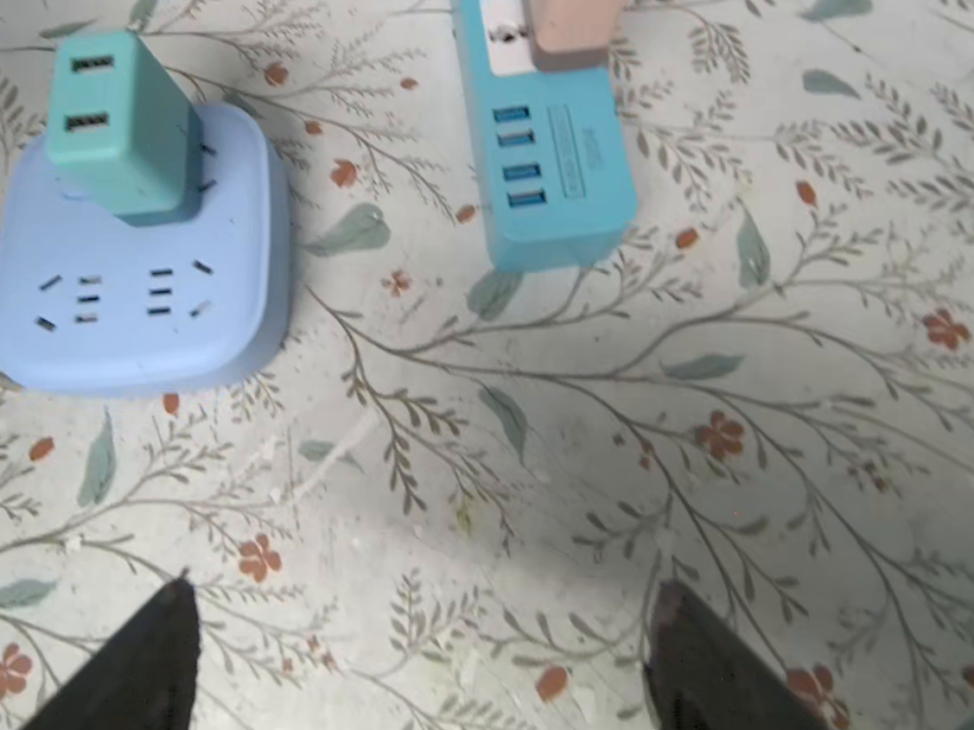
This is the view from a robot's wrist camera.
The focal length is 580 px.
Operator: A crop window is centered on the teal power strip. To re-center it on the teal plug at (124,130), which way should it slide, right or left?
Robot: left
Operator: Sliding the teal power strip straight sideways in the image until it meets the teal plug, which direction would it travel: right or left?
Robot: left
